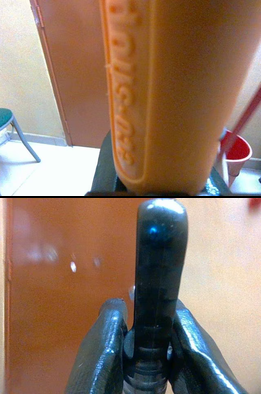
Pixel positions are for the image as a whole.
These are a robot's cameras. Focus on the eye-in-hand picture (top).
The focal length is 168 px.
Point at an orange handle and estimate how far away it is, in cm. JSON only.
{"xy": [171, 90], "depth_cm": 5.2}
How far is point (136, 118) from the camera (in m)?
0.061
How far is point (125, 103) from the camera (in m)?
0.061
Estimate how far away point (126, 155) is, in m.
0.069
